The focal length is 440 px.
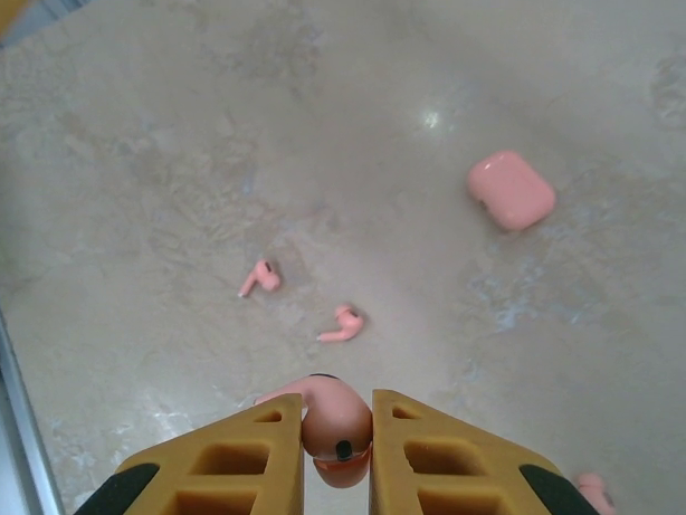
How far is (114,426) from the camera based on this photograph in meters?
0.29

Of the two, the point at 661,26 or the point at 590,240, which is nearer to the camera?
the point at 590,240

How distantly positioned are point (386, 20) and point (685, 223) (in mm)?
308

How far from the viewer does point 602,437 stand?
10.22 inches

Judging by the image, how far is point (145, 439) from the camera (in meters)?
0.29

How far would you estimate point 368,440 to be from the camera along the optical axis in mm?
85

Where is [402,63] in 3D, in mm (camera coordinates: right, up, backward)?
(54, 176, -398)

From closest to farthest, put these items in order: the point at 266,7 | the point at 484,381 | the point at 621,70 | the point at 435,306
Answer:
the point at 484,381 < the point at 435,306 < the point at 621,70 < the point at 266,7

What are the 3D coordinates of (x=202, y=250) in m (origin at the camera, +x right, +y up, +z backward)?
(-0.109, 0.005, -0.341)

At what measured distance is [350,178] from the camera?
35.3 cm

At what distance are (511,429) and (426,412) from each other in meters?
0.22

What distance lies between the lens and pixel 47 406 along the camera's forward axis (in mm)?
304

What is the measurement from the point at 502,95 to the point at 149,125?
1.034 feet

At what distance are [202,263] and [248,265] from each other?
37 mm

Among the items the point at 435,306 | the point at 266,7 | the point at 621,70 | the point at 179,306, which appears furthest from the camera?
the point at 266,7

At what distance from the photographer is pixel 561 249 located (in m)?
0.31

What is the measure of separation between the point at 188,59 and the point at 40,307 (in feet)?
0.88

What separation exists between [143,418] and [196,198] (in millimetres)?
173

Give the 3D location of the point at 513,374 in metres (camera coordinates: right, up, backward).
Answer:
(0.108, -0.074, -0.279)

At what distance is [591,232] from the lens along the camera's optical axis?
31.2cm

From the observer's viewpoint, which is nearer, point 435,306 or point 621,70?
point 435,306

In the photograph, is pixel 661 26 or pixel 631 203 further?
pixel 661 26

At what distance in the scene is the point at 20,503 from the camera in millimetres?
280
